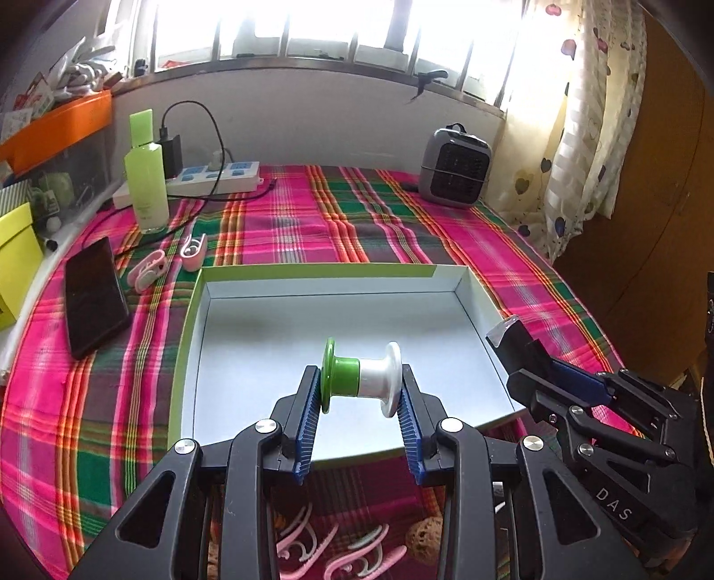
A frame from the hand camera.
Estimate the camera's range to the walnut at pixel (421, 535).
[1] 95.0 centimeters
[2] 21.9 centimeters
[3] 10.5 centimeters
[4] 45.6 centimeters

3

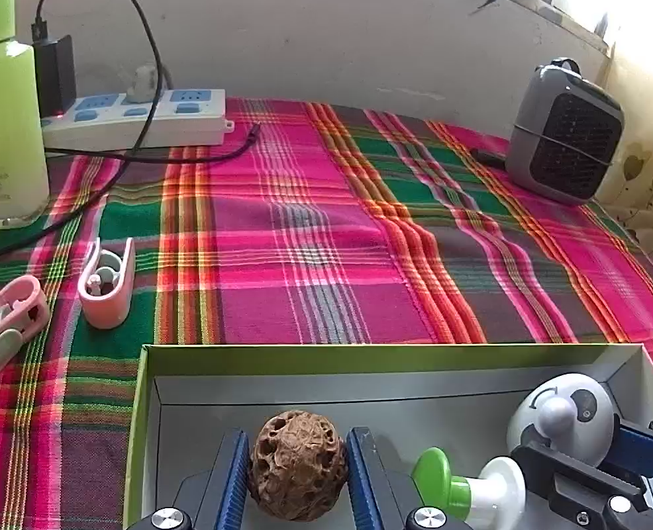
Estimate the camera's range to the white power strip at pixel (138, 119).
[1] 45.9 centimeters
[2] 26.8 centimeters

2

